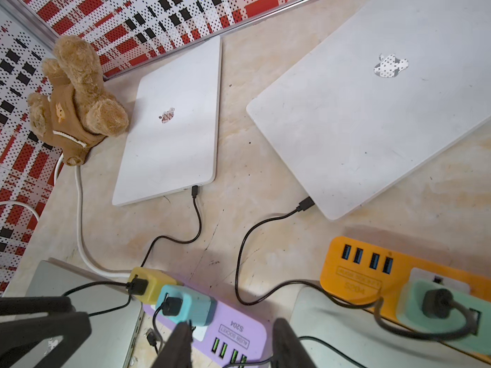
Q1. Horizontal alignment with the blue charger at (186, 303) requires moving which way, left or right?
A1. Left

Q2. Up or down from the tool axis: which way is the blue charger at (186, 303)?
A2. Down

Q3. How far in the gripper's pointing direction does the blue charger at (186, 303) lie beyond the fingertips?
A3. 9.2 centimetres

